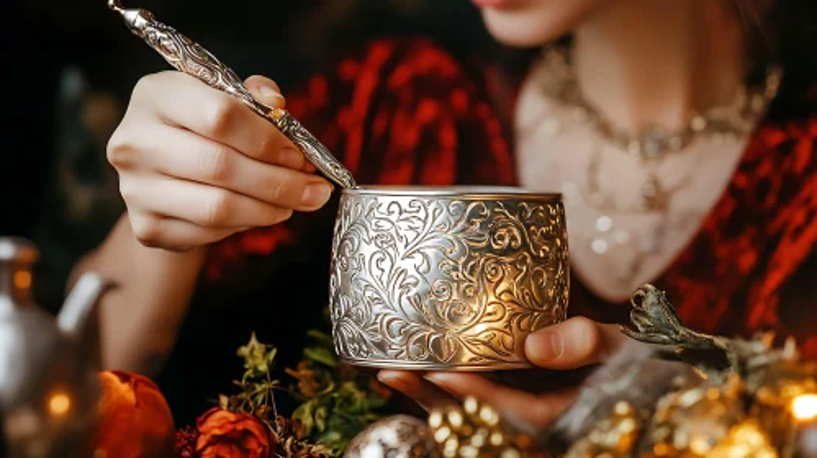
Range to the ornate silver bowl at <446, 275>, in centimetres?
55.9 cm
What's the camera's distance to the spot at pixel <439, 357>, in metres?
0.563 m
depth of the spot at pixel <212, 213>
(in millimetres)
630 mm
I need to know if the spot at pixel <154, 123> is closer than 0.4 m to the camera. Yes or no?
No
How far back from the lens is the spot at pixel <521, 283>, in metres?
0.567 m
